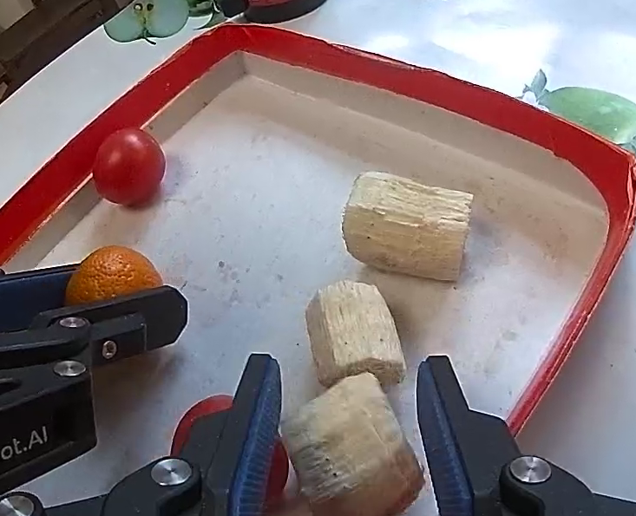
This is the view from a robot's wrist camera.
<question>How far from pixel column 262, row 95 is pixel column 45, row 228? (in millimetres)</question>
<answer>119 mm</answer>
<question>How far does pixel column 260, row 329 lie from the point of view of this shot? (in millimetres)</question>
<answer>173 mm</answer>
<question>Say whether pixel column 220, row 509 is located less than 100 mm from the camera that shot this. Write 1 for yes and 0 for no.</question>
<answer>1</answer>
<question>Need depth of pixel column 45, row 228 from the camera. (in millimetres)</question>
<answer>219 mm</answer>
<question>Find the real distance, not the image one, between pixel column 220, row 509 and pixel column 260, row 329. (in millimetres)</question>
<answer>103 mm</answer>
